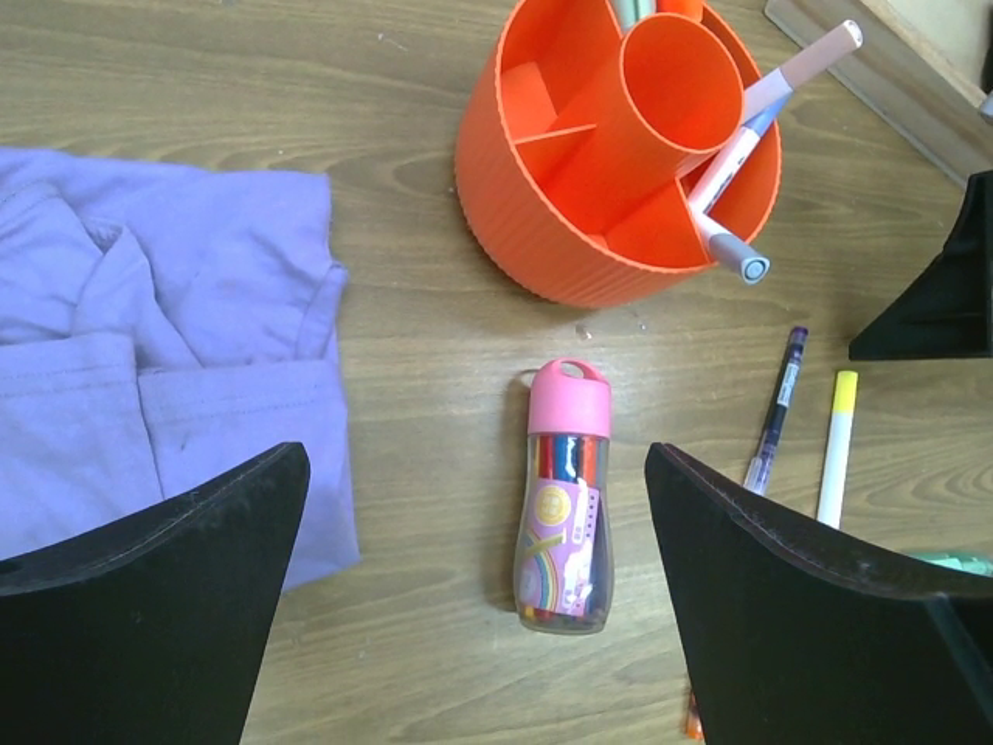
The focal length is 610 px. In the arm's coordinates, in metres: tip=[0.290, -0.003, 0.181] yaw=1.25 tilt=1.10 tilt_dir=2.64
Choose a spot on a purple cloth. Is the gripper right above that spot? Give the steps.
Purple cloth: at (171, 294)
Going straight down, the gripper lands at: (377, 478)
Gap right in the picture ≈ -0.094 m
Gap up in the picture ≈ 0.075 m
Picture right, in the arm's axes = (cos(yaw), sin(yaw)) = (cos(1.25), sin(1.25)) = (0.315, 0.949)
Picture up, in the arm's axes = (-sin(yaw), cos(yaw)) = (-0.949, 0.315)
Move = gap right · picture right + gap up · picture up = -0.094 · (0.315, 0.949) + 0.075 · (-0.949, 0.315) = (-0.101, -0.066) m
Target = tip + move = (0.290, -0.003) + (-0.101, -0.066) = (0.189, -0.069) m
Length of the move = √((-0.101)² + (-0.066)²) = 0.121 m
Lined up (within 0.02 m)? 0.121 ≥ 0.02, so no
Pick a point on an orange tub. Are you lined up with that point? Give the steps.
Orange tub: at (591, 124)
Going straight down, the gripper lands at: (377, 478)
Gap right in the picture ≈ 0.072 m
Gap up in the picture ≈ 0.148 m
Picture right, in the arm's axes = (cos(yaw), sin(yaw)) = (cos(1.25), sin(1.25)) = (0.315, 0.949)
Picture up, in the arm's axes = (-sin(yaw), cos(yaw)) = (-0.949, 0.315)
Move = gap right · picture right + gap up · picture up = 0.072 · (0.315, 0.949) + 0.148 · (-0.949, 0.315) = (-0.118, 0.115) m
Target = tip + move = (0.290, -0.003) + (-0.118, 0.115) = (0.172, 0.112) m
Length of the move = √((-0.118)² + 0.115²) = 0.165 m
Lined up (within 0.02 m)? 0.165 ≥ 0.02, so no
